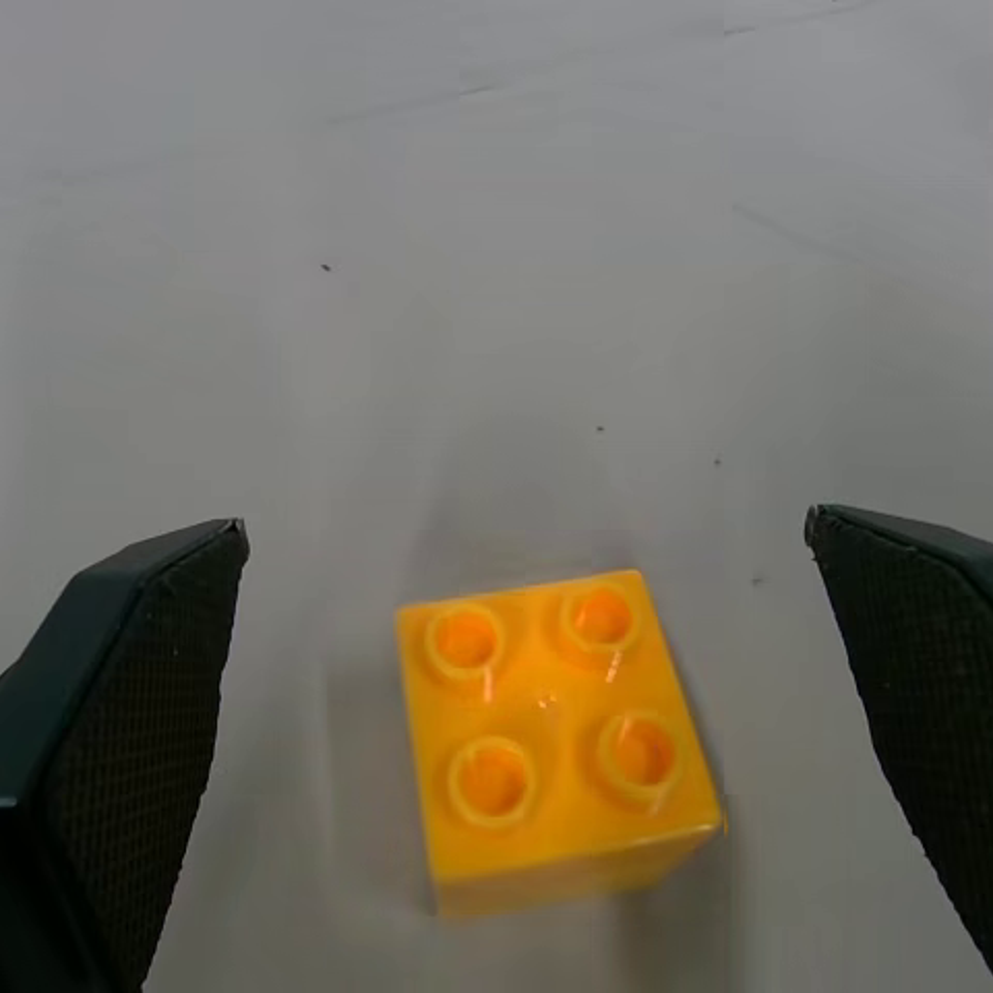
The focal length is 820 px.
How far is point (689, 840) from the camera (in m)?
0.107
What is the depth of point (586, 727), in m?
0.110
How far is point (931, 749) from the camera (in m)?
0.075
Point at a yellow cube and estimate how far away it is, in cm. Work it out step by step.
Pixel: (557, 733)
Endpoints: (412, 765), (692, 718)
Apparent size = sqrt((692 - 412)**2 + (765 - 718)**2) = 284 px
Physical size ~ 3.9 cm
Depth = focal length * physical size / apparent size = 820 * 3.9 / 284 = 11.3 cm
